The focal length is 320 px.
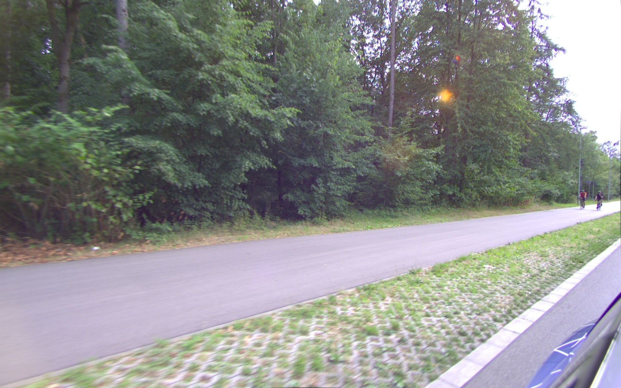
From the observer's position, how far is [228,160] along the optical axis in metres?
9.14

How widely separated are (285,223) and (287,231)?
1.78 metres

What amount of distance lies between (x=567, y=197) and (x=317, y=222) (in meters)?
39.7

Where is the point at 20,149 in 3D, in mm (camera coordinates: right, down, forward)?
(-5388, -739, 6054)

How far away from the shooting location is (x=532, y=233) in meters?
10.7

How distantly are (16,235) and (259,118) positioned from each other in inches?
243

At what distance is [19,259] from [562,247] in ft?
39.2

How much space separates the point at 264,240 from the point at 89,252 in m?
3.58

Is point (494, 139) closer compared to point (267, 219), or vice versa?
point (267, 219)

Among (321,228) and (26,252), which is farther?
(321,228)

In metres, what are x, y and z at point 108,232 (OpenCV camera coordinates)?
(-4.30, 0.90, 6.99)

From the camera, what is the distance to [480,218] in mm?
16157

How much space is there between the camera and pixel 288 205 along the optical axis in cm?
1286

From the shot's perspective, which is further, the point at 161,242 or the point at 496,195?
the point at 496,195

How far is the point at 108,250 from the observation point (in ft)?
20.5

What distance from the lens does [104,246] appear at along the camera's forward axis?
21.6 ft

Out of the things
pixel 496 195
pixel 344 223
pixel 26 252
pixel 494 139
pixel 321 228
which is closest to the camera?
pixel 26 252

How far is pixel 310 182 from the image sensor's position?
519 inches

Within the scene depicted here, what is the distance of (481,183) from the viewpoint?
1060 inches

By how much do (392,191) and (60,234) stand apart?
1330cm

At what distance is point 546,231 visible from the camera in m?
11.7

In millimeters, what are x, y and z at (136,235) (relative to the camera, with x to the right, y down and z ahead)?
(-3737, 956, 7053)

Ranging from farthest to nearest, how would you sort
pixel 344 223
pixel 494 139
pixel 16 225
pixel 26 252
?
pixel 494 139
pixel 344 223
pixel 16 225
pixel 26 252
